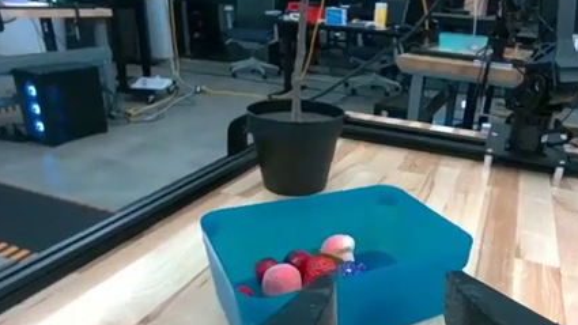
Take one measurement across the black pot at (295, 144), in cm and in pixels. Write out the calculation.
Physical size ≈ 9.6 cm
Edges: (256, 147), (335, 147)
Size in the image = 335 − 256 = 79 px
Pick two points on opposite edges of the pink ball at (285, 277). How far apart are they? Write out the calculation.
Physical size ≈ 3.1 cm
Edges: (261, 283), (299, 275)
Size in the image = √((299 − 261)² + (283 − 275)²) = 39 px
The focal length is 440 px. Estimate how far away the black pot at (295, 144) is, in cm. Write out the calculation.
Distance = focal length × physical size ÷ size in the image = 440 × 9.6 ÷ 79 = 53.5 cm
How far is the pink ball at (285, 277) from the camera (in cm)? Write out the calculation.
Distance = focal length × physical size ÷ size in the image = 440 × 3.1 ÷ 39 = 35.0 cm
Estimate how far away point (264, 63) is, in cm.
537.8
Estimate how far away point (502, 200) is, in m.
0.597
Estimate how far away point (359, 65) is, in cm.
489.8
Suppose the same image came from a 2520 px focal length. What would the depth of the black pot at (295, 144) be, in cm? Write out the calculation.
Distance = focal length × physical size ÷ size in the image = 2520 × 9.6 ÷ 79 = 306.2 cm
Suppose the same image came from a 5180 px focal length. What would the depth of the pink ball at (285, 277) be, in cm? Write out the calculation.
Distance = focal length × physical size ÷ size in the image = 5180 × 3.1 ÷ 39 = 411.7 cm
